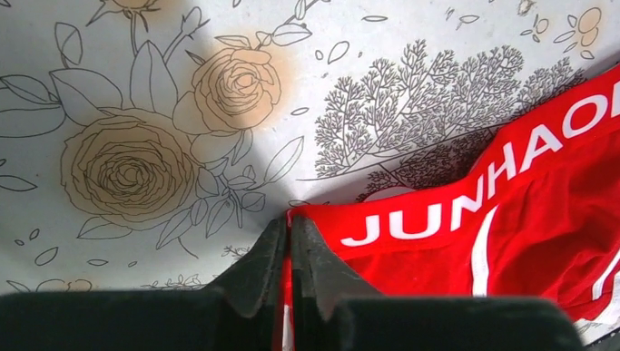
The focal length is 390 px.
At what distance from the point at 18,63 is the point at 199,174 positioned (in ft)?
0.18

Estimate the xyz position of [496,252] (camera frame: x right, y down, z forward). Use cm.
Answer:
(9.7, 4.0, 20.5)

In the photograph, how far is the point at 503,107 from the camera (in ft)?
0.53

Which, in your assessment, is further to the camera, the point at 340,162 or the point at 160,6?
the point at 340,162

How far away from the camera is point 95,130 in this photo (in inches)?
4.22

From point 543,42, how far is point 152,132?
14.7 cm

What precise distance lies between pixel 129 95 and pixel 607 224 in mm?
228

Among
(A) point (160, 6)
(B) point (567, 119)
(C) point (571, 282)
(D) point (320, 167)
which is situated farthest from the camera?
(C) point (571, 282)

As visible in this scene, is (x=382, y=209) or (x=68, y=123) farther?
(x=382, y=209)

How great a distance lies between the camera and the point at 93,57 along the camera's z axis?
9.8 cm

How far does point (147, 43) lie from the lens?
10.1 cm

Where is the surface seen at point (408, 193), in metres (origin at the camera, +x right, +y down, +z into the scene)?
(0.039, 0.007, 0.155)

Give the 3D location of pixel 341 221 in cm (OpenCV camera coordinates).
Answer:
(1.2, 1.8, 15.3)

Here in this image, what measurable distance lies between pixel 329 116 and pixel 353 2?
1.44 inches

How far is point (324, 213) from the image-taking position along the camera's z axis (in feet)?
0.49

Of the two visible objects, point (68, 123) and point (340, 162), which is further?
point (340, 162)

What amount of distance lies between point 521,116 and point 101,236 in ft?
0.56

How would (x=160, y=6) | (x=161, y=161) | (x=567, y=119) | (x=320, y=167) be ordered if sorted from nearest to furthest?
(x=160, y=6), (x=161, y=161), (x=320, y=167), (x=567, y=119)

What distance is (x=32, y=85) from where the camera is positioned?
9.6 centimetres

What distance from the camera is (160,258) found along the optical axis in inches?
5.42

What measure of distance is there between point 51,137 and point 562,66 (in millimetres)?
188

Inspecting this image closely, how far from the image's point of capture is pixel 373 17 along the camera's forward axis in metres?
0.12

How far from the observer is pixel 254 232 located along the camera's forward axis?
148 millimetres
